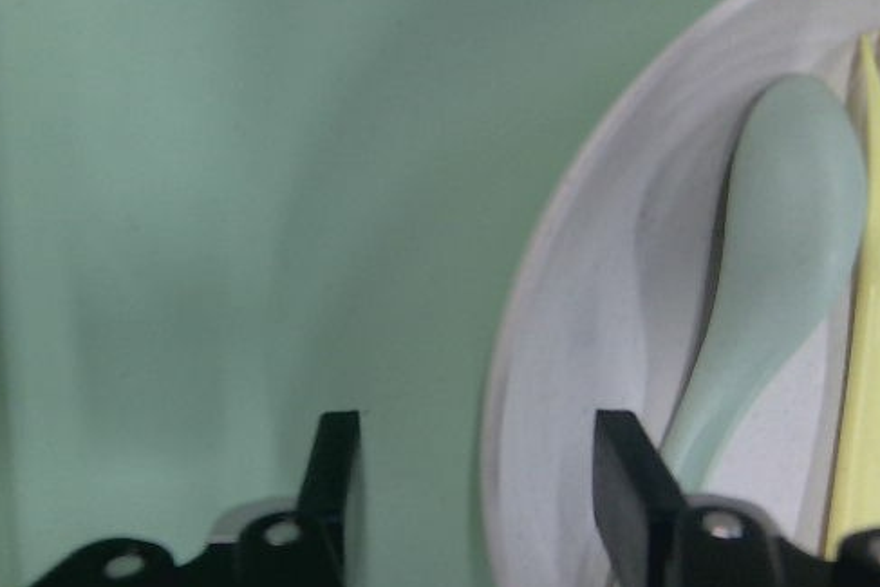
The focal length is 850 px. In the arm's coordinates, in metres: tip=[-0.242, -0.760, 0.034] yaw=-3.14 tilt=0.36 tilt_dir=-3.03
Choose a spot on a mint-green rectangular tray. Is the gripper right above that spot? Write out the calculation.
Mint-green rectangular tray: pixel (270, 89)
Where the gripper would land: (443, 431)
Gap right in the image ≈ -0.033 m
Gap up in the image ≈ 0.071 m
Image right, in the arm's axes = (cos(yaw), sin(yaw)) = (cos(-3.14), sin(-3.14)) = (-1.000, -0.002)
Image up, in the arm's axes = (-sin(yaw), cos(yaw)) = (0.002, -1.000)
Move = gap right · image right + gap up · image up = -0.033 · (-1.000, -0.002) + 0.071 · (0.002, -1.000) = (0.033, -0.071) m
Goal = tip + move = (-0.242, -0.760) + (0.033, -0.071) = (-0.209, -0.831) m
Distance to move = √(0.033² + (-0.071)²) = 0.078 m
Lined up (within 0.02 m)? 0.078 ≥ 0.02, so no
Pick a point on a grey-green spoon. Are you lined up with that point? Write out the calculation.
Grey-green spoon: pixel (795, 194)
Where the gripper would land: (443, 431)
Gap right in the image ≈ 0.070 m
Gap up in the image ≈ 0.048 m
Image right, in the arm's axes = (cos(yaw), sin(yaw)) = (cos(-3.14), sin(-3.14)) = (-1.000, -0.002)
Image up, in the arm's axes = (-sin(yaw), cos(yaw)) = (0.002, -1.000)
Move = gap right · image right + gap up · image up = 0.070 · (-1.000, -0.002) + 0.048 · (0.002, -1.000) = (-0.070, -0.048) m
Goal = tip + move = (-0.242, -0.760) + (-0.070, -0.048) = (-0.312, -0.808) m
Distance to move = √((-0.070)² + (-0.048)²) = 0.085 m
Lined up (within 0.02 m)? 0.085 ≥ 0.02, so no
